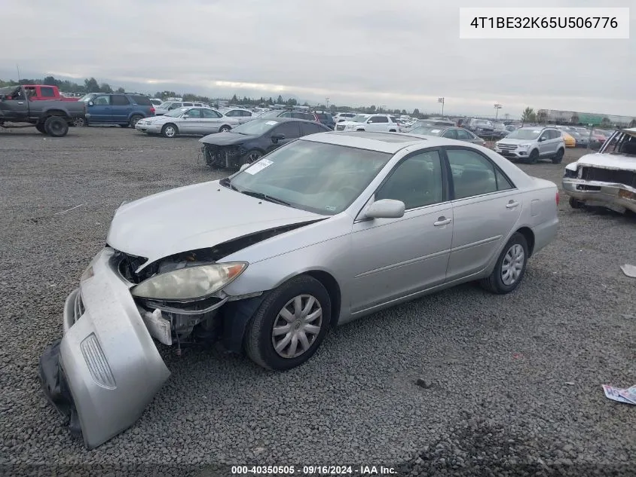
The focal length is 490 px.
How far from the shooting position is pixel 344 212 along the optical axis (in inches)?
144

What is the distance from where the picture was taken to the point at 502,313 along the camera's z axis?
469 centimetres

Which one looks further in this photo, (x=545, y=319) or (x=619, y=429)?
(x=545, y=319)

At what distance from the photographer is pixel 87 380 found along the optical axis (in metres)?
2.59

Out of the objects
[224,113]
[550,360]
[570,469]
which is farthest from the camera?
[224,113]

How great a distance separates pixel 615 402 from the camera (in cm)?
339

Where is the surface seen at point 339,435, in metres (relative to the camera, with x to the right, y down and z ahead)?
(0.13, 1.15, 2.88)

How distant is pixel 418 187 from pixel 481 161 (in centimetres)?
106

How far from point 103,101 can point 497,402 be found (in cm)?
2562

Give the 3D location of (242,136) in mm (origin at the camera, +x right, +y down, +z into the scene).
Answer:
(-1933, -2596, 12530)

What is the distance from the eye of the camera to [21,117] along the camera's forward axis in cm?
1849

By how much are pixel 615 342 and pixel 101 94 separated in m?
26.1

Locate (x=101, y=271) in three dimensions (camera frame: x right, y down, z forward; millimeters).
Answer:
(-1445, 221, 3274)

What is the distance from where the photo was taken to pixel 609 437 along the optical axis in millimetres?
3013

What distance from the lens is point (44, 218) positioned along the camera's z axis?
23.5 ft

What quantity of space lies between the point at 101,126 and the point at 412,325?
2615 cm

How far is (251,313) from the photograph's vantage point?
10.2 ft

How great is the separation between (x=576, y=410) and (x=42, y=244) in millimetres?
5757

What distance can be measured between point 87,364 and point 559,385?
3130 millimetres

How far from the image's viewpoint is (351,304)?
371 cm

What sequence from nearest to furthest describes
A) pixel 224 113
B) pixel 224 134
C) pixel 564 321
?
1. pixel 564 321
2. pixel 224 134
3. pixel 224 113

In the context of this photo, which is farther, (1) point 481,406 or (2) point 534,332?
(2) point 534,332

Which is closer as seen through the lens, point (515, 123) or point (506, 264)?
point (506, 264)
